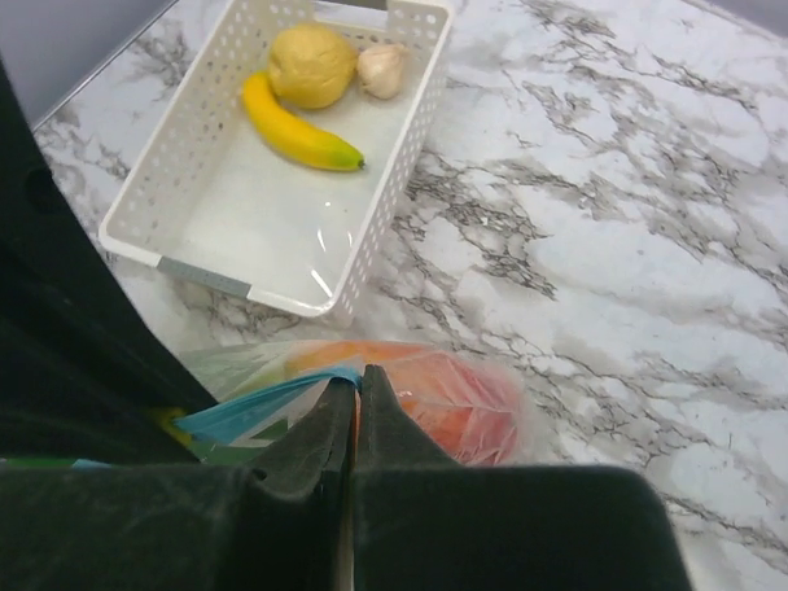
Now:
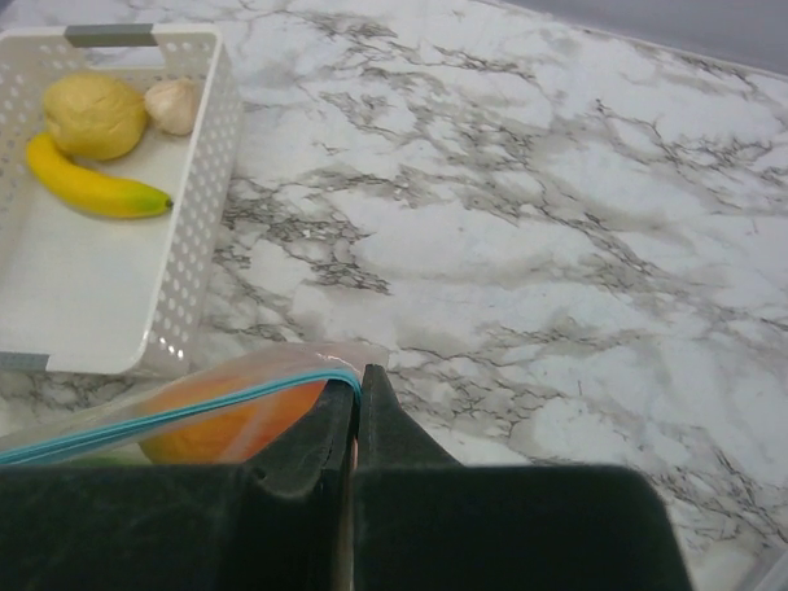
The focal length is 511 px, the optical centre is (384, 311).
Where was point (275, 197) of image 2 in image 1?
[460, 178]
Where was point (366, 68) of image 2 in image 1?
[575, 64]
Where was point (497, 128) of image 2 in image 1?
[701, 156]
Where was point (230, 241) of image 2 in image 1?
[409, 211]
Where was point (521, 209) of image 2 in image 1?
[709, 246]
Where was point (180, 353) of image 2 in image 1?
[351, 308]
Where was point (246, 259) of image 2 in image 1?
[422, 232]
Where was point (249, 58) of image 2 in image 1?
[458, 33]
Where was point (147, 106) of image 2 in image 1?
[359, 66]
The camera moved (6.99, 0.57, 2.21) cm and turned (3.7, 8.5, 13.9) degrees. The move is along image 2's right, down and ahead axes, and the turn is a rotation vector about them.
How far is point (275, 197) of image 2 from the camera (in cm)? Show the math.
In image 1: (460, 178)
Lens distortion: small
Without the rotation = (460, 178) rotated by (-3.7, -8.5, -13.9) degrees = (354, 208)
Disparity in x = 354 - 275 = 79 px
Pixels from centre = 354 - 384 = -30 px
Depth = (focal length × move right - pixels from centre × move ahead) / disparity = (511 × 6.99 - (-30) × 2.21) / 79 = (3571.89 - (-66.3)) / 79 = 3638.19 / 79 = 46.1 cm
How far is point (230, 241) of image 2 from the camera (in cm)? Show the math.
In image 1: (409, 211)
Lens distortion: small
Without the rotation = (409, 211) rotated by (-3.7, -8.5, -13.9) degrees = (313, 250)
Disparity in x = 313 - 230 = 83 px
Pixels from centre = 313 - 384 = -71 px
Depth = (focal length × move right - pixels from centre × move ahead) / disparity = (511 × 6.99 - (-71) × 2.21) / 83 = (3571.89 - (-156.91)) / 83 = 3728.8 / 83 = 44.9 cm
